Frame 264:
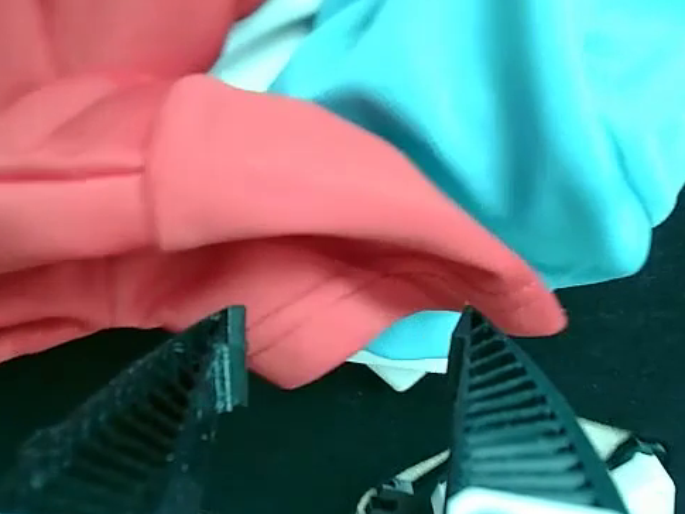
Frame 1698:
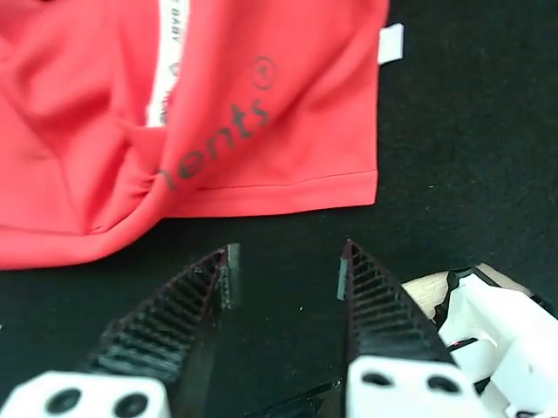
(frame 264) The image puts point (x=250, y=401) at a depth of 25 centimeters.
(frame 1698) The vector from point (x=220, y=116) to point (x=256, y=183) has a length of 4 centimeters.
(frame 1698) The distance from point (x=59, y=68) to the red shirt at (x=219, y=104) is 7 centimeters.
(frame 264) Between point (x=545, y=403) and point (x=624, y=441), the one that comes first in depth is point (x=545, y=403).
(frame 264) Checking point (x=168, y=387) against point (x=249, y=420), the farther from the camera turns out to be point (x=249, y=420).
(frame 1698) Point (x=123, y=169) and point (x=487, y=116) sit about 18 centimeters from each other.
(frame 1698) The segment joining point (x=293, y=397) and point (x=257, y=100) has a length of 19 centimeters.
